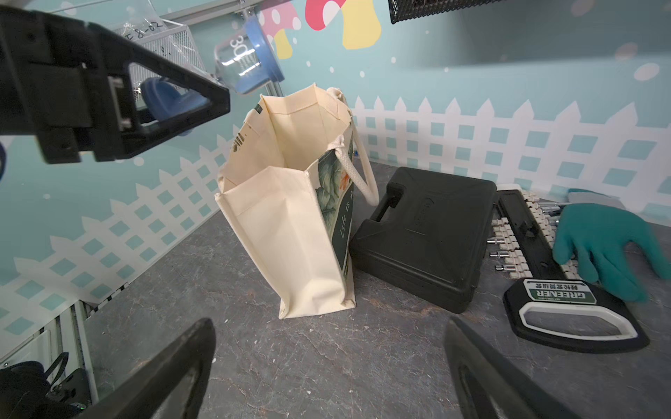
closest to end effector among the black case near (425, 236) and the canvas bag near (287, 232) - The canvas bag
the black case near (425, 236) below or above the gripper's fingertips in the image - Above
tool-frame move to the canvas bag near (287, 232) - 2.3 inches to the left; 3.3 inches down; 7.9 inches forward
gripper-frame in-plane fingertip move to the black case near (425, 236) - 5.9 inches to the right; 4.9 inches down
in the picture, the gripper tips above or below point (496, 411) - Above
